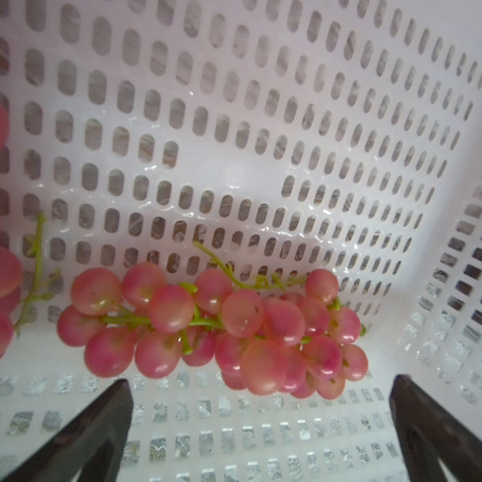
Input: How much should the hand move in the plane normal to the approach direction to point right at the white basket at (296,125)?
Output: Right: 1.6 centimetres; up: 7.4 centimetres
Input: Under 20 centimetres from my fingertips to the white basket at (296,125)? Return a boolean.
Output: True
